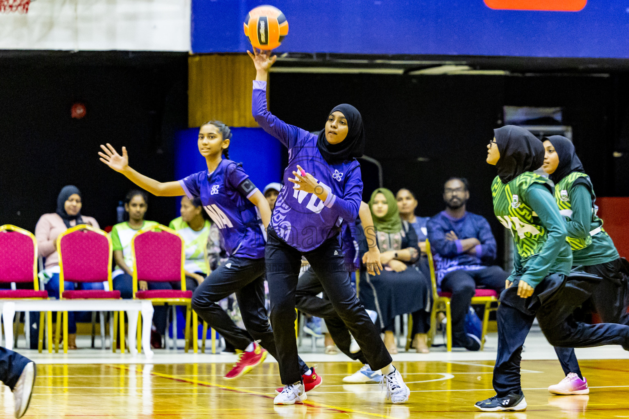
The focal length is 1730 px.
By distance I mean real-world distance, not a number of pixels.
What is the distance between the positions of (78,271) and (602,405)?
8.57m

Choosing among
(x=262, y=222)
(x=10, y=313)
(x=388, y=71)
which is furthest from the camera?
(x=388, y=71)

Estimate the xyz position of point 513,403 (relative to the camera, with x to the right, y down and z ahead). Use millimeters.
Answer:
(1067, 1040, 9250)

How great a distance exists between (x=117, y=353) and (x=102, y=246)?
1116 mm

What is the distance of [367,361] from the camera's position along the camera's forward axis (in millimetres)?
10242

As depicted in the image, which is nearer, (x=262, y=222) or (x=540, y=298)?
(x=540, y=298)

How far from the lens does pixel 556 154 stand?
36.8ft

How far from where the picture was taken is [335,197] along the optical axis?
906 centimetres

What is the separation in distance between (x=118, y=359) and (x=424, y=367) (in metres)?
3.02

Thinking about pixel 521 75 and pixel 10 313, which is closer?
pixel 10 313

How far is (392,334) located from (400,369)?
10.6 ft

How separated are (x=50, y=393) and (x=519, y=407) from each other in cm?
311

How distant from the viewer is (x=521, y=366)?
47.8 ft

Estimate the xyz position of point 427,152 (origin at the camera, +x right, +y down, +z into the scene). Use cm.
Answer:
(157, -79, 2395)

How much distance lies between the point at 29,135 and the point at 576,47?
283 inches

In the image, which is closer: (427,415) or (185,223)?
(427,415)

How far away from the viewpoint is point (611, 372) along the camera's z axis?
13.6m

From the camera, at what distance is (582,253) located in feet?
37.0

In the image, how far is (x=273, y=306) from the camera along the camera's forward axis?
9.59 m

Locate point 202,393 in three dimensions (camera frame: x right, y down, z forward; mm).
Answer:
(-710, 1162, 10906)

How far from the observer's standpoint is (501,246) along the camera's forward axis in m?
24.0

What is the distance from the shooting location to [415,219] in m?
18.8

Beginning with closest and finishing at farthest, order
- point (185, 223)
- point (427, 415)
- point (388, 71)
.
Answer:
point (427, 415)
point (185, 223)
point (388, 71)
